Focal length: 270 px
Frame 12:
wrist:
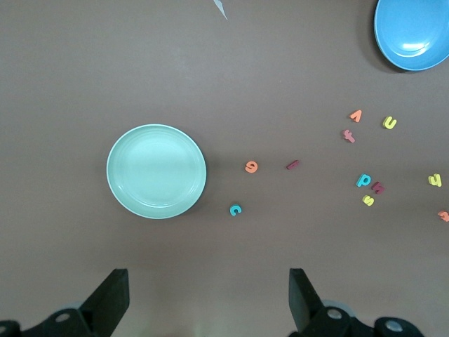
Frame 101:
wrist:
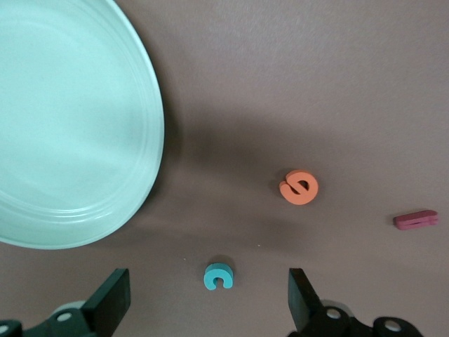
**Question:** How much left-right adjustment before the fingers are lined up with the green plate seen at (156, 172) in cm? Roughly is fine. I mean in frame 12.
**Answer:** 14 centimeters left

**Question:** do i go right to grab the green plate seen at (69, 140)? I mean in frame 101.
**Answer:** no

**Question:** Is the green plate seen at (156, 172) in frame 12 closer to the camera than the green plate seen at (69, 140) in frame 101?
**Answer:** no

